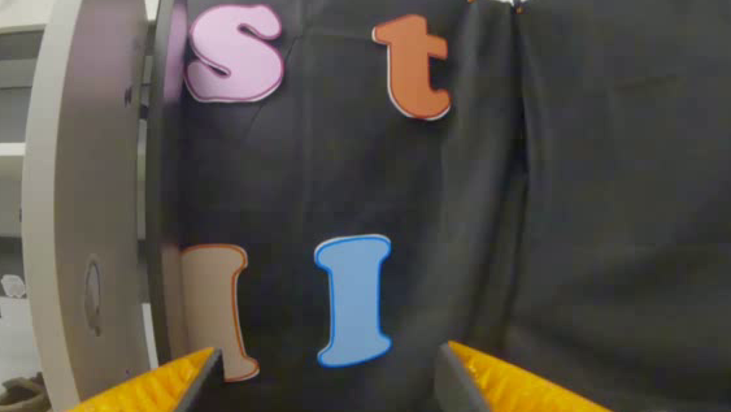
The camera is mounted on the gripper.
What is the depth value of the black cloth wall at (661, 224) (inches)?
The camera is 25.4 in from the black cloth wall at (661, 224).
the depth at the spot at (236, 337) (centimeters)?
The camera is 71.7 cm from the spot at (236, 337).
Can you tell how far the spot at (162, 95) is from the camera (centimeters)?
Somewhere near 37.4 cm.
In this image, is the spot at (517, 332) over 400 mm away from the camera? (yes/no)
yes
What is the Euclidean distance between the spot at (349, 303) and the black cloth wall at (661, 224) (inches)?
~24.9 in
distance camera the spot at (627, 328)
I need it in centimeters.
It's about 66.8 cm away.
